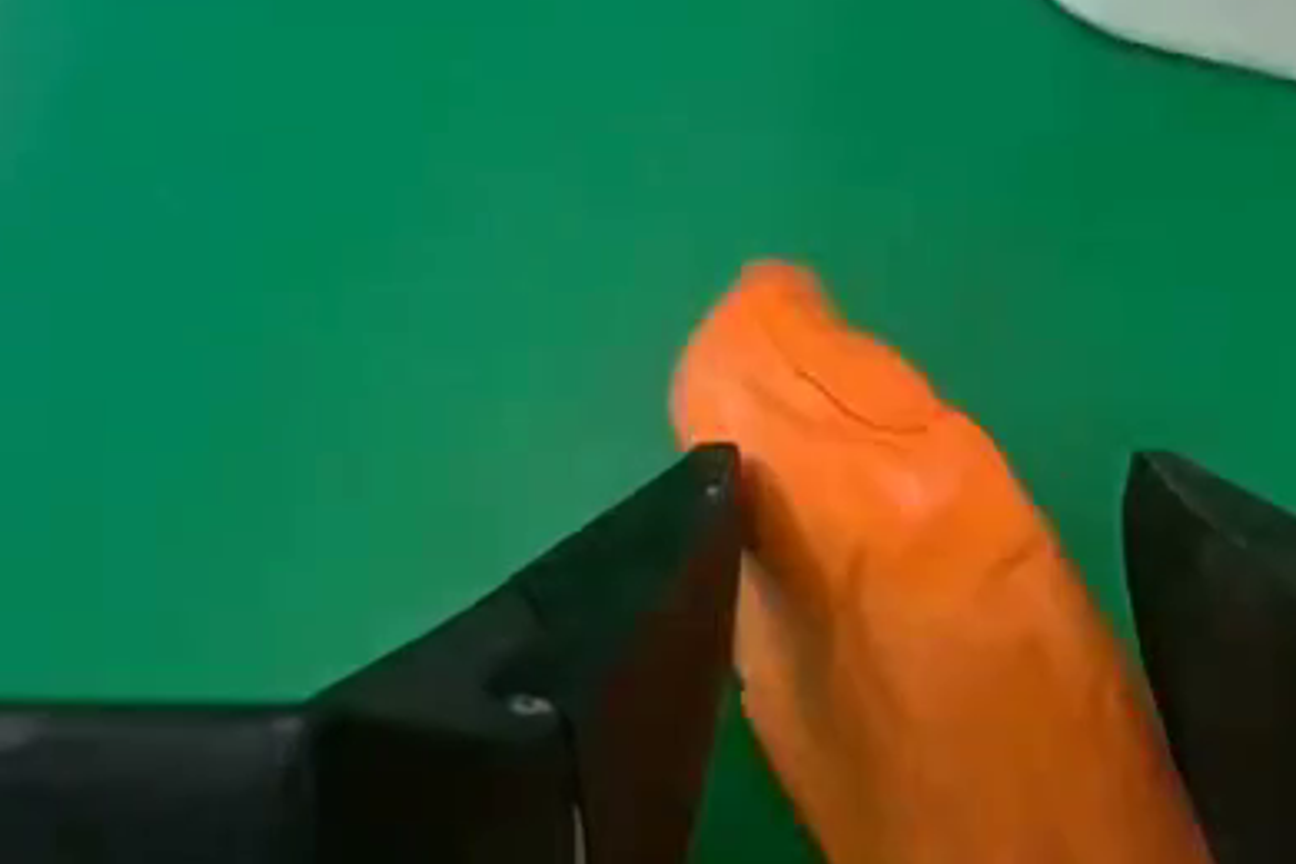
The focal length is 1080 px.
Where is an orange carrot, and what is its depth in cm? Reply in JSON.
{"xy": [915, 576], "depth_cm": 10.0}
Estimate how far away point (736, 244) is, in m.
0.147
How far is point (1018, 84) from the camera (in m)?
0.158
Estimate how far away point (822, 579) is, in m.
0.102
